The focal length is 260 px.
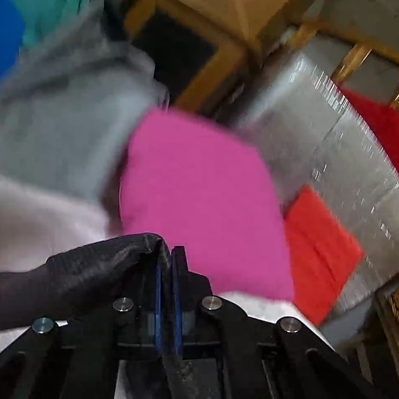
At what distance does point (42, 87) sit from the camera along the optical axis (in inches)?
12.94

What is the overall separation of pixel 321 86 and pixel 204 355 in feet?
3.09

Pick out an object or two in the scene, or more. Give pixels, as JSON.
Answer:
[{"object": "sleeve", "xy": [28, 289]}]

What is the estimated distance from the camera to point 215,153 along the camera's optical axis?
452mm

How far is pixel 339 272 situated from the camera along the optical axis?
825 millimetres

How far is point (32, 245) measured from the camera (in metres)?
0.27

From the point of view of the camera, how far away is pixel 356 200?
2.829 feet

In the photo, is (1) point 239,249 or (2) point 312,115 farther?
(2) point 312,115

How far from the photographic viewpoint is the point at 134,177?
38.8cm

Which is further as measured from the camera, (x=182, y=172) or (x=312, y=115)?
(x=312, y=115)

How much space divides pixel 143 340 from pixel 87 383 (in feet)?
0.08

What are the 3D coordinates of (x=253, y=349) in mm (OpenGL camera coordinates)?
(16, -41, -60)

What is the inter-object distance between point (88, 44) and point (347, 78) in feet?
3.06

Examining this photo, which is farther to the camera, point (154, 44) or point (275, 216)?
point (154, 44)

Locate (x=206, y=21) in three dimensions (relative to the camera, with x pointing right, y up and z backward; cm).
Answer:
(4.1, 52.0, -62.2)

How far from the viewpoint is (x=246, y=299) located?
1.722 feet

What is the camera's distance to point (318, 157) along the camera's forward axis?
2.832ft

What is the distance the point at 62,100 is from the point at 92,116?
0.06 m
